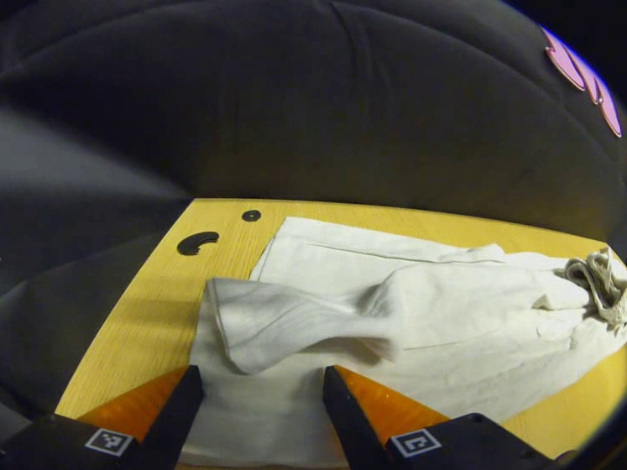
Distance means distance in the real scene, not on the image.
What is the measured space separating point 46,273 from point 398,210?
486 mm

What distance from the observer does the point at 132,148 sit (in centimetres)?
23.7

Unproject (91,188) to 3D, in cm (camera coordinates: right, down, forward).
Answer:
(-25.7, -7.3, 23.6)

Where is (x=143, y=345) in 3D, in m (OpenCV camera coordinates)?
(-0.111, 0.082, 0.137)

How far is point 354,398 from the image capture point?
102mm

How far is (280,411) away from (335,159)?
26.4 centimetres

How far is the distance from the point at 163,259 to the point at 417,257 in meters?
0.240

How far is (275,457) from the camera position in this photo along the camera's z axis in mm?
88

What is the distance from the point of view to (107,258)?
28.0cm

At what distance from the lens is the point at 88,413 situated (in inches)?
2.14

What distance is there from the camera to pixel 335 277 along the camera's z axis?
0.215 metres

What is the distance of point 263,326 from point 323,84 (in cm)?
22.8

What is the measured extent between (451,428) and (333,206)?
29.5 cm

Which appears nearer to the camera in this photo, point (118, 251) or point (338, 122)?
point (338, 122)

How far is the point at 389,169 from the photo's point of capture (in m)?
0.291

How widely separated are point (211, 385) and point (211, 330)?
0.044 m

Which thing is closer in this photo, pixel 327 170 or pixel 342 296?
pixel 342 296

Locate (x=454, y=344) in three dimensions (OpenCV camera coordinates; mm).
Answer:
(105, 83, 159)

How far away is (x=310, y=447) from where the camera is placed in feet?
0.313

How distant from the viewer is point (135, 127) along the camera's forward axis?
21.7cm
